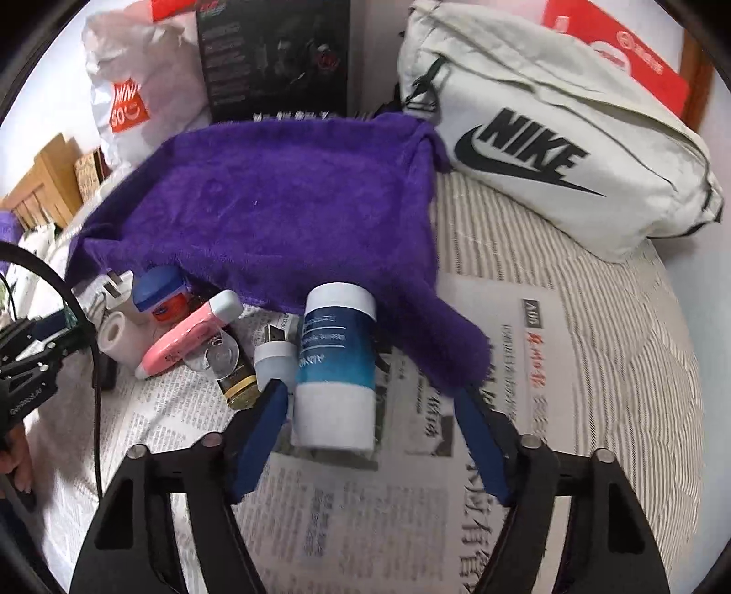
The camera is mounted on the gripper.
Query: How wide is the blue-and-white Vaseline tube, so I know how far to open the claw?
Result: Just about 1.3 inches.
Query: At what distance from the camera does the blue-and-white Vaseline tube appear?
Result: The blue-and-white Vaseline tube sits about 4.3 inches away.
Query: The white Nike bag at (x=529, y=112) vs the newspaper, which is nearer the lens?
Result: Closer: the newspaper
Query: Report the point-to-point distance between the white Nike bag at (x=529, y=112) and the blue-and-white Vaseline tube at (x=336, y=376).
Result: Best guess: 9.6 inches.
